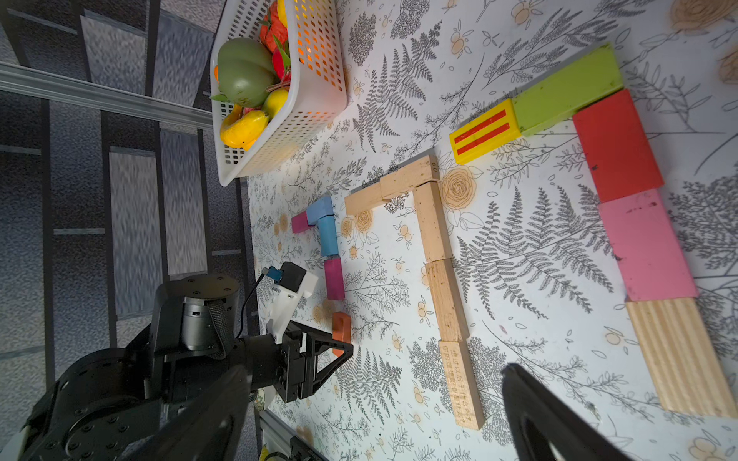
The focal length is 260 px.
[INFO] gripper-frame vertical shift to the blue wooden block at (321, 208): down: 6.8 cm
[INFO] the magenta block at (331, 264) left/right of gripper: left
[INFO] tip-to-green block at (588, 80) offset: right: 14.4 cm, then up: 9.6 cm, then forward: 13.7 cm
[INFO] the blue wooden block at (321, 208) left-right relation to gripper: left
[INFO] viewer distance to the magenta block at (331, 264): 40.8 cm
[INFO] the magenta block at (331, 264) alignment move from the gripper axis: left: 6.7 cm, then down: 13.7 cm
